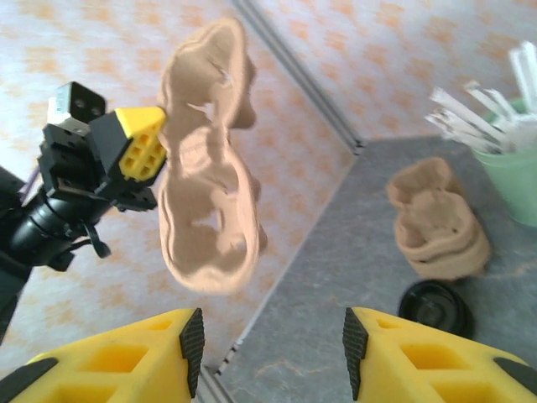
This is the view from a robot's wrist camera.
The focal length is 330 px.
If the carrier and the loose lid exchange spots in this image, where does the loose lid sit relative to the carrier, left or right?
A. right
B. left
B

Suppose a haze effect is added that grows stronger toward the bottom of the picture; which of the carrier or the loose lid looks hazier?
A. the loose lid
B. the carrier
A

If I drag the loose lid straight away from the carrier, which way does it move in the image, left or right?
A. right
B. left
A

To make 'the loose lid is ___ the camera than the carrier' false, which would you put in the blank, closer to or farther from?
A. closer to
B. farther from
A

